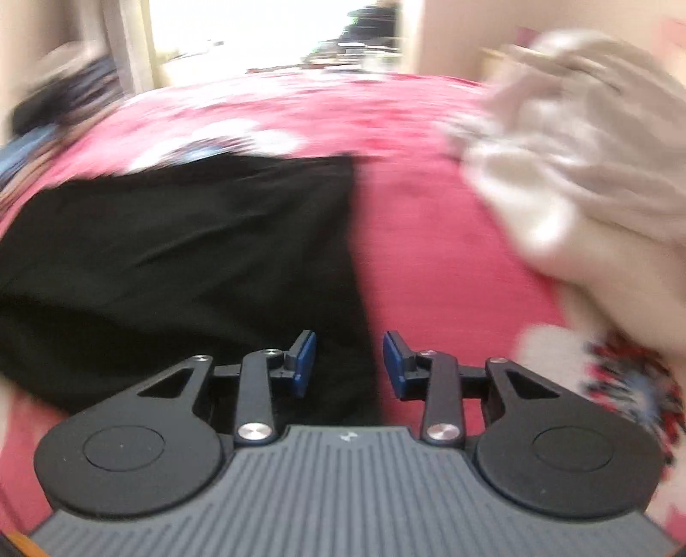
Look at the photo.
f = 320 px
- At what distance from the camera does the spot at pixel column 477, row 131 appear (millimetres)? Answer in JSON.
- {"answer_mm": 361}
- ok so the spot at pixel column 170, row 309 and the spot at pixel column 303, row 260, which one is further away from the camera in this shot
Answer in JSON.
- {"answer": "spot at pixel column 303, row 260"}
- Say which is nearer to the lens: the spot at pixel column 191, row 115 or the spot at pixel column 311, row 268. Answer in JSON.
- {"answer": "spot at pixel column 311, row 268"}
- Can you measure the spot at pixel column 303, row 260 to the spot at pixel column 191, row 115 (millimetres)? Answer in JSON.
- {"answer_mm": 510}
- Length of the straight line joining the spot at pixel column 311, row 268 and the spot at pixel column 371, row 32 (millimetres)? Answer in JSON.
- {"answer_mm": 2093}
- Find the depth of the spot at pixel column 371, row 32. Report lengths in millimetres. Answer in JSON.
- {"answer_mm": 1639}
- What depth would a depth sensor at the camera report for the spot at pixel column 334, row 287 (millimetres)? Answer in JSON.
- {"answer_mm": 220}
